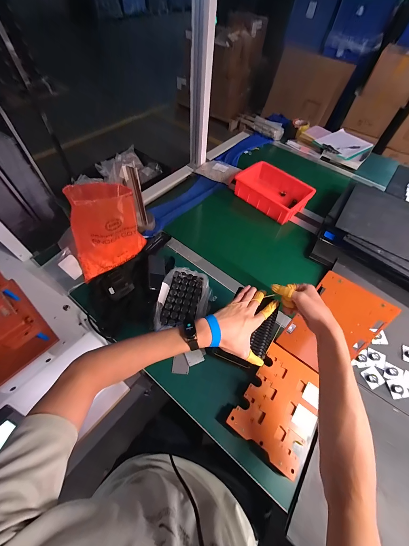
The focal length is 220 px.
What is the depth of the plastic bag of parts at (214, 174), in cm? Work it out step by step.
Endpoints: (194, 171), (240, 169)
Real span ≈ 22.8 cm
Apparent span = sqrt((240 - 194)^2 + (171 - 169)^2) = 46 px
Distance from the camera = focal length * real span / apparent span = 220 * 22.8 / 46 = 109.0 cm
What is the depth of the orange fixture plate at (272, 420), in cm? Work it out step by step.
Endpoints: (310, 368), (261, 449)
Real span ≈ 22.8 cm
Apparent span = sqrt((310 - 261)^2 + (449 - 368)^2) = 95 px
Distance from the camera = focal length * real span / apparent span = 220 * 22.8 / 95 = 52.8 cm
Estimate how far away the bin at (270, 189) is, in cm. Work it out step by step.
Endpoints: (241, 170), (303, 210)
Real span ≈ 31.8 cm
Apparent span = sqrt((303 - 241)^2 + (210 - 170)^2) = 74 px
Distance from the camera = focal length * real span / apparent span = 220 * 31.8 / 74 = 94.5 cm
